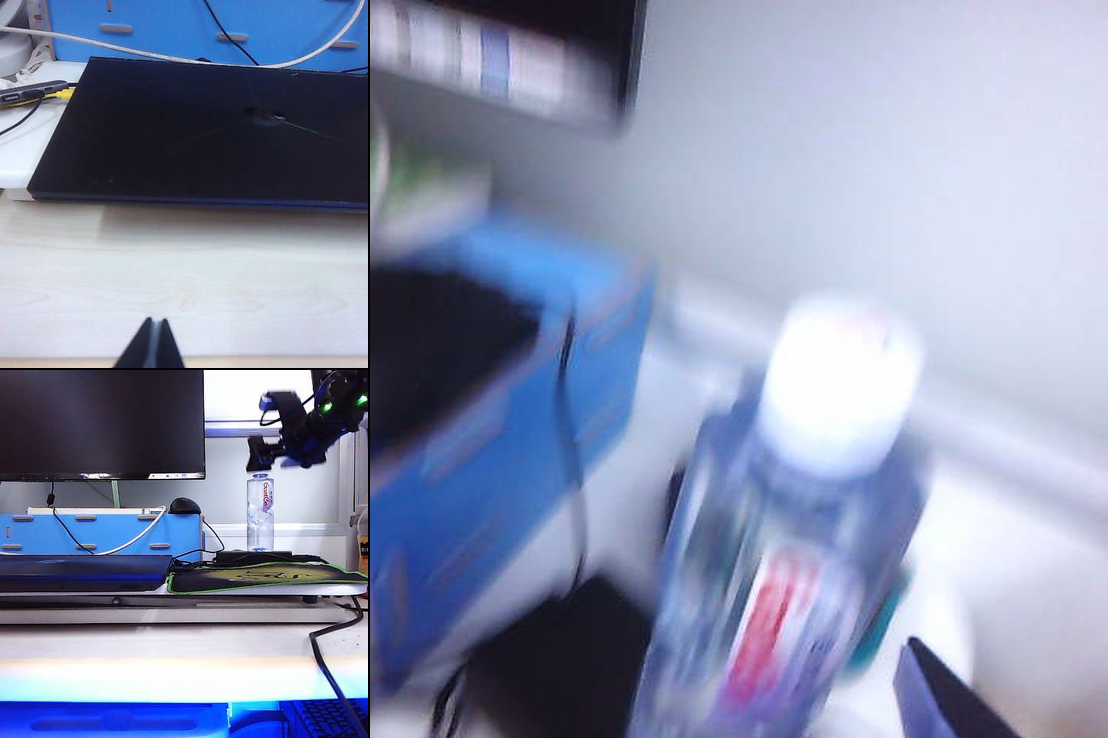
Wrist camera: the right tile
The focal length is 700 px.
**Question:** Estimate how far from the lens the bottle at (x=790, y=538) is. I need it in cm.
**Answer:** It's about 15.7 cm away.

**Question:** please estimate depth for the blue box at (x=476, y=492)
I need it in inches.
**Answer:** Estimated at 11.1 in.

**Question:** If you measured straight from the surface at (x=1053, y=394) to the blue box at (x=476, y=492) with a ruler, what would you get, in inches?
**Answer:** Roughly 10.9 in in a straight line.

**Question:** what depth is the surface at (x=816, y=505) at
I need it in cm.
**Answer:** The depth is 15.7 cm.

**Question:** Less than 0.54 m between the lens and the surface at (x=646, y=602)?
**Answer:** yes

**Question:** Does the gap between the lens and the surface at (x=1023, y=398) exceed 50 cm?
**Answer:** no

